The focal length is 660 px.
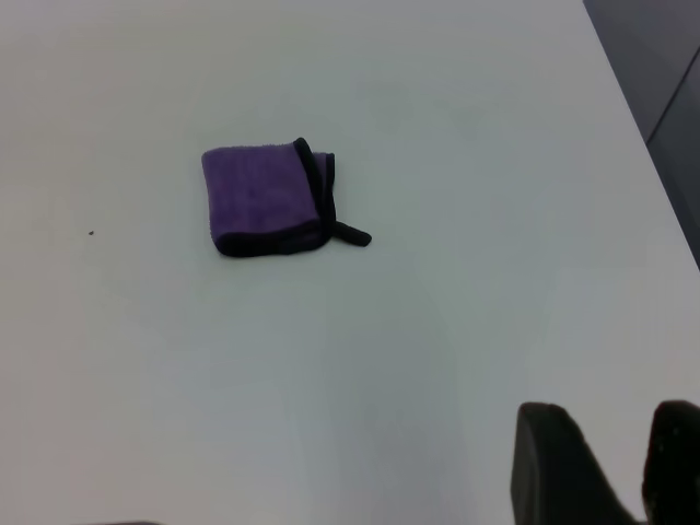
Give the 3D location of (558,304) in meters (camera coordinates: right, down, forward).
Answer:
(0.178, 0.030, 0.556)

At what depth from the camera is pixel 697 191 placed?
1016 mm

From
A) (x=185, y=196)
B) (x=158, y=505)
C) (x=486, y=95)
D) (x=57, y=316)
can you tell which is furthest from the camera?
(x=486, y=95)

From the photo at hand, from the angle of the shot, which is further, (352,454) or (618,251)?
(618,251)

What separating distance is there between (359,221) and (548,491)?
0.51 m

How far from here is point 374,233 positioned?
1.939 feet

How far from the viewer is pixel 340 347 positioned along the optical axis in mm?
528

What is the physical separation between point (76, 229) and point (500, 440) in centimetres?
39.4

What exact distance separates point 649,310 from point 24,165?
0.57 m

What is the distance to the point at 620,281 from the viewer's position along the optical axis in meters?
0.57

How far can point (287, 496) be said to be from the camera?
0.46 metres

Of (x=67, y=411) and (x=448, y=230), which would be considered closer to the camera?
(x=67, y=411)

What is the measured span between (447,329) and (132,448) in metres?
0.26

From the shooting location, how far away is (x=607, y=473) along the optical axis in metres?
0.48

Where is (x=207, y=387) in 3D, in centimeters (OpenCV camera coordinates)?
(-10.4, 9.1, 50.6)

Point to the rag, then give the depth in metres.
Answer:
(268,197), 0.582 metres

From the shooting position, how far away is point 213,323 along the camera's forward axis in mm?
537

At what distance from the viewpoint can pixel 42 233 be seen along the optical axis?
0.58 meters
